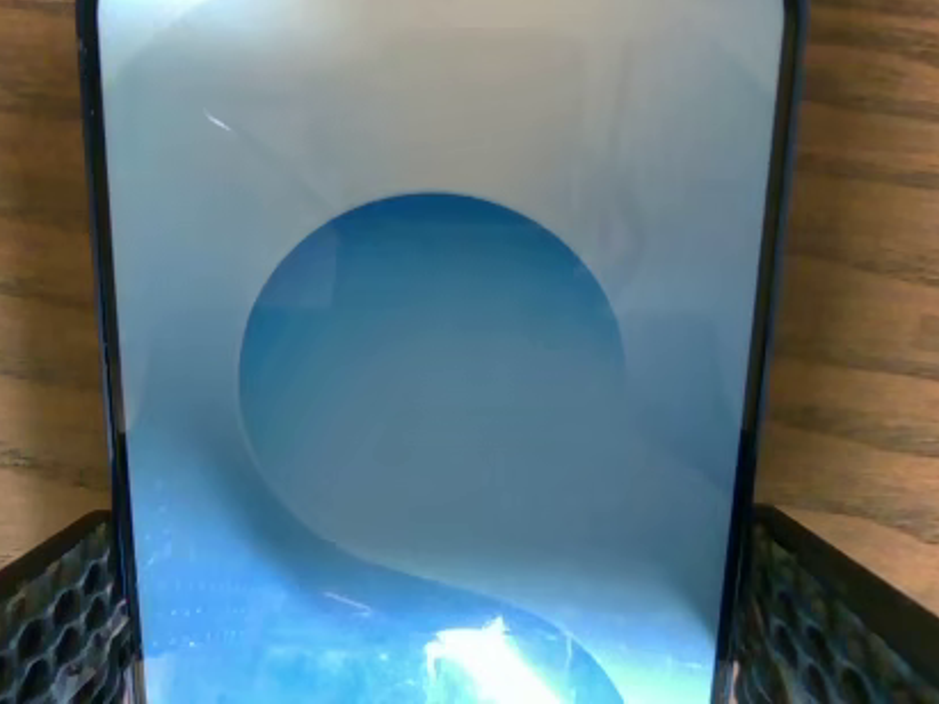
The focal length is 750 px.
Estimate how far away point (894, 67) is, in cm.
9.0
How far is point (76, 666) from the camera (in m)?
0.09
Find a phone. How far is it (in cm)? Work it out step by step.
Location: (437, 117)
Edge pixels: (99, 309), (768, 309)
Span in the image = 768 - 99 = 669 px
True span ~ 7.2 cm
Depth = focal length * true span / span in the image = 750 * 7.2 / 669 = 8.1 cm
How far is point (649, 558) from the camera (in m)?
0.09
